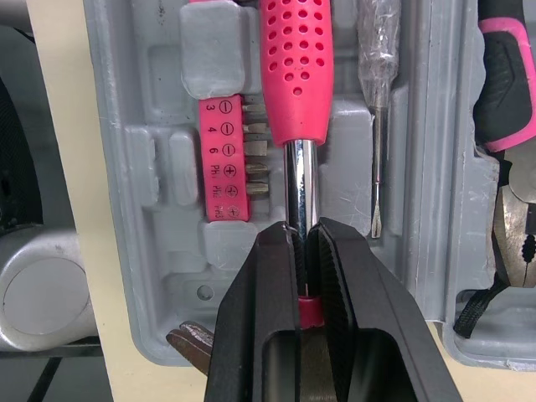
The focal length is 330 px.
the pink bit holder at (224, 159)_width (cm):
1.7
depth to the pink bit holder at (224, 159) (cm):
12.5
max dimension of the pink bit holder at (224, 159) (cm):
4.7
